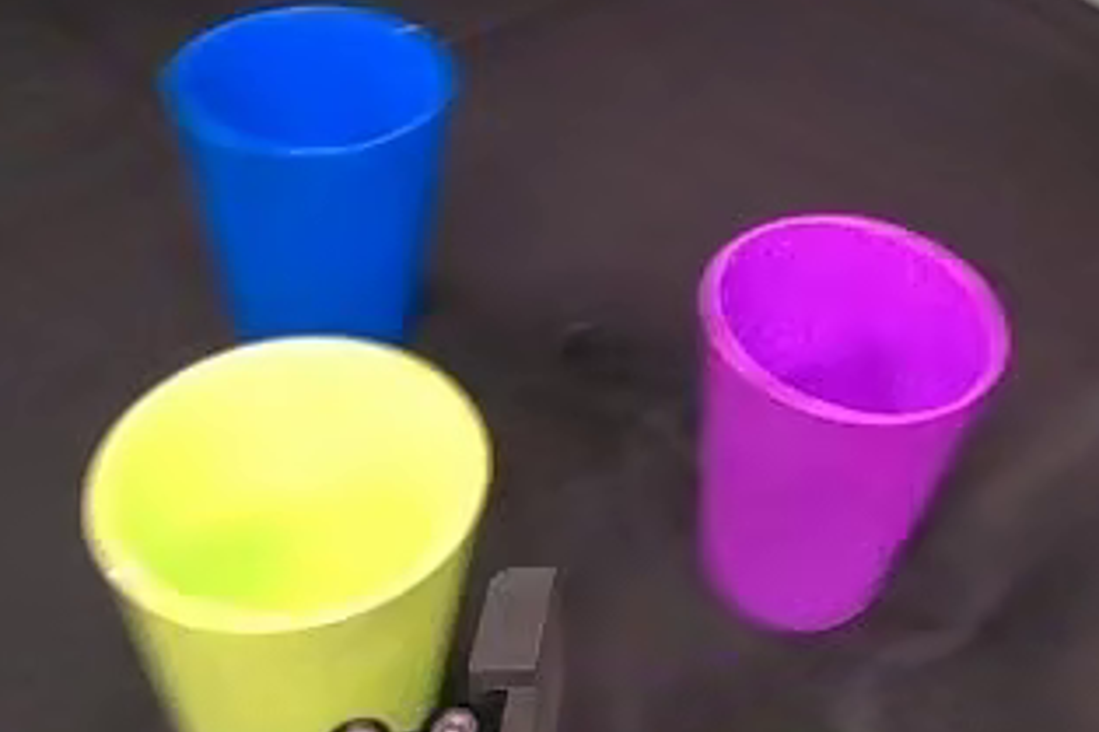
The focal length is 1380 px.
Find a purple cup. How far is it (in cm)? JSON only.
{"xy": [859, 341], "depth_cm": 33.1}
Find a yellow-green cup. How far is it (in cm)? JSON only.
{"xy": [285, 506], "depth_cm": 26.9}
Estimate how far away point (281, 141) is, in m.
0.363
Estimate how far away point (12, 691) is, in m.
0.281
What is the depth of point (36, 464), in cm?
32.7
